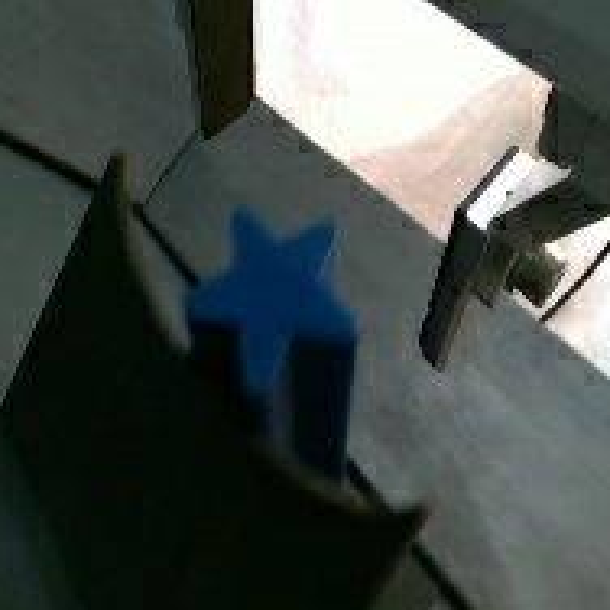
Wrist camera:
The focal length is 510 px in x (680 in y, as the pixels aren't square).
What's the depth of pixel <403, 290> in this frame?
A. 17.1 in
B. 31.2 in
A. 17.1 in
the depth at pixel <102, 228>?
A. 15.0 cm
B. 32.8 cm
A. 15.0 cm
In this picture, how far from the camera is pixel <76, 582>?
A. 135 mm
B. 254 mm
A. 135 mm
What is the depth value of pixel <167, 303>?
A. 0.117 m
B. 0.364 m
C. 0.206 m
B. 0.364 m
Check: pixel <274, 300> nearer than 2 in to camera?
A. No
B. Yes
A. No
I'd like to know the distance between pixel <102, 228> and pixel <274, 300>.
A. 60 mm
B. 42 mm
A. 60 mm
